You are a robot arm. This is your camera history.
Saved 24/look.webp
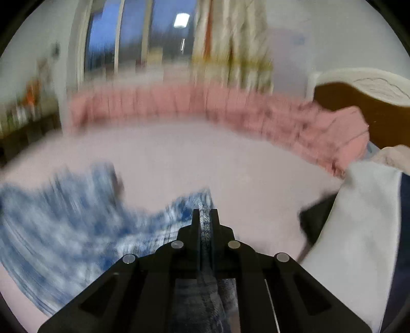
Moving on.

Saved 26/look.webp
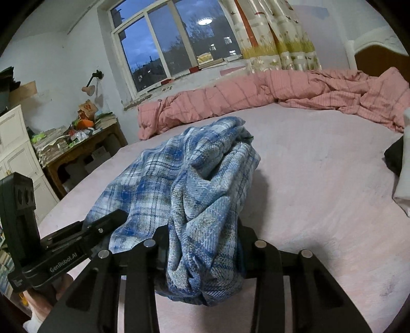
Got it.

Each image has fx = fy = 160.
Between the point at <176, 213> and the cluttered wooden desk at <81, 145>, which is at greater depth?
The cluttered wooden desk at <81, 145>.

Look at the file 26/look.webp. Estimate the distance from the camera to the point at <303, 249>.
13.4 cm.

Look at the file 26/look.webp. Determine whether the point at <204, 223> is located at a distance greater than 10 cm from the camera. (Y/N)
N.

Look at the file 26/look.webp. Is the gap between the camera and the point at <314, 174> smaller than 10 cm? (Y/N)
N.

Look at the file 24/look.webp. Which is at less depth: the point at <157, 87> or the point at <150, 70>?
The point at <157, 87>.

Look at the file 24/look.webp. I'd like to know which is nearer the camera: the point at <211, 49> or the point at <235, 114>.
The point at <235, 114>.

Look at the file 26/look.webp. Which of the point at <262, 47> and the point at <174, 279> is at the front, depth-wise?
The point at <174, 279>.

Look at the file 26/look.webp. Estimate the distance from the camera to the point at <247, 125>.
57.6 cm.

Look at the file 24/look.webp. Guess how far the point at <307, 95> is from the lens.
104.2 cm.

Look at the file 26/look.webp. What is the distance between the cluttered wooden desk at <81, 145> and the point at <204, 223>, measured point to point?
150.3 cm.

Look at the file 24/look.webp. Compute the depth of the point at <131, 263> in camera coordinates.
6.0 cm.

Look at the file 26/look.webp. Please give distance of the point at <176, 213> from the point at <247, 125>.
55.8 cm.

